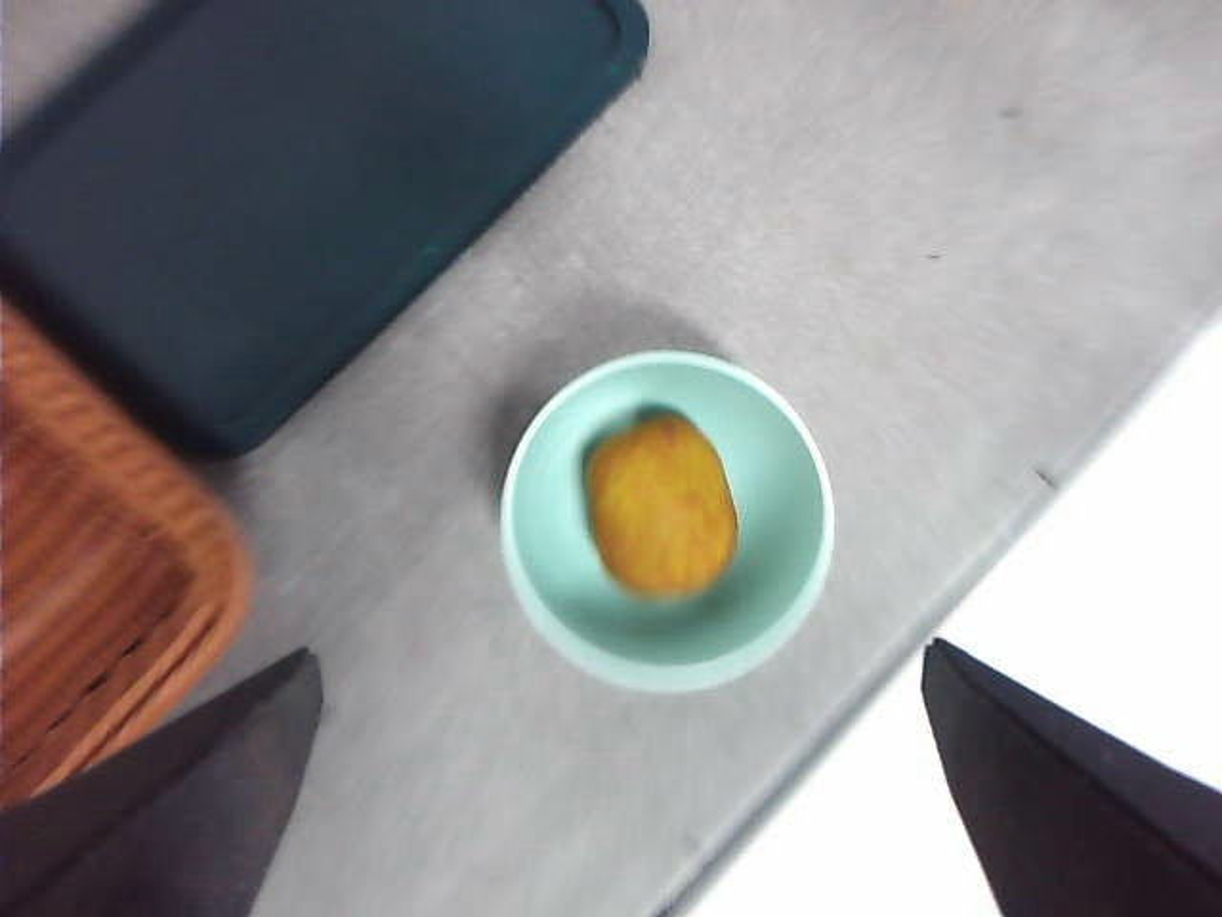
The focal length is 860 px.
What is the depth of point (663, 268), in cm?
37.6
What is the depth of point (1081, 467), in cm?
37.9
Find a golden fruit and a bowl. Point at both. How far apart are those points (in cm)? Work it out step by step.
Golden fruit: at (663, 505), depth ≈ 32.4 cm
Bowl: at (545, 575), depth ≈ 32.7 cm
Offset across the image ≈ 5.2 cm
Depth offset = 32.7 - 32.4 = 0.3 cm
Distance = sqrt(offset across the image^2 + depth offset^2) = sqrt(5.2^2 + 0.3^2) = 5.2 cm
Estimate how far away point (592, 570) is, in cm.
36.0
